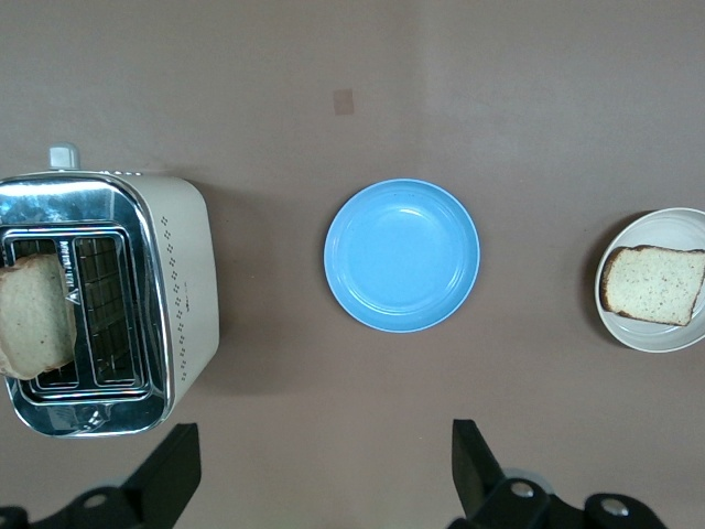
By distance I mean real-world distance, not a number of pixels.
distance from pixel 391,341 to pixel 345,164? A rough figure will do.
About 24 cm.
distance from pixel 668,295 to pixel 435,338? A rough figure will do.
About 32 cm.
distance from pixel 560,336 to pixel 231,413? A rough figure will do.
About 47 cm.
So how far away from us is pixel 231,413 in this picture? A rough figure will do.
Maybe 60 cm.
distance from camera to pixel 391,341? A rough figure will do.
Close to 59 cm.
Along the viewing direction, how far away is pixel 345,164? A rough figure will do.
Its depth is about 54 cm.
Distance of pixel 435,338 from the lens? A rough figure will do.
Estimated at 59 cm.
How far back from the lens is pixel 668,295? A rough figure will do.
I'd say 57 cm.
